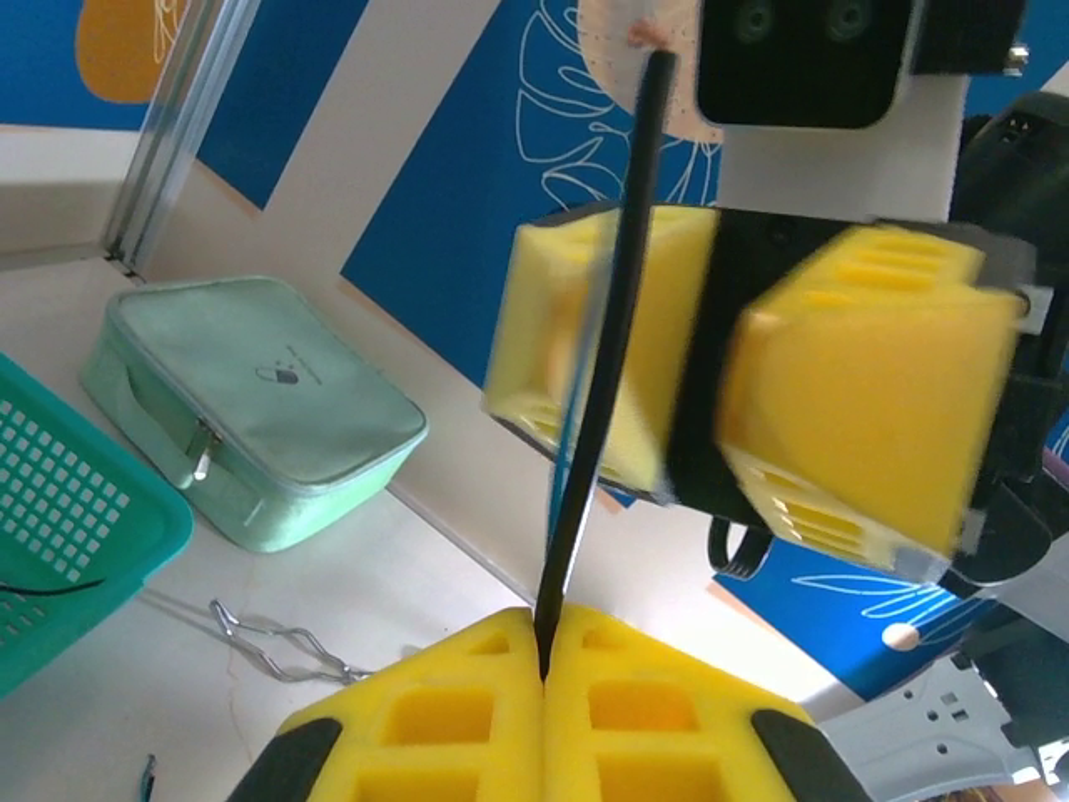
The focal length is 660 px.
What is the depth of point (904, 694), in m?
0.428
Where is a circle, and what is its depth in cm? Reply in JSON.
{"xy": [899, 635], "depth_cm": 70.6}
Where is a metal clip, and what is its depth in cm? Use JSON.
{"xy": [227, 622], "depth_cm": 49.0}
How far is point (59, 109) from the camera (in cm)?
59.6
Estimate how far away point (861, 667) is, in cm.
73.0
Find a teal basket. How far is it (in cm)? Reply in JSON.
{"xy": [87, 517], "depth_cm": 42.2}
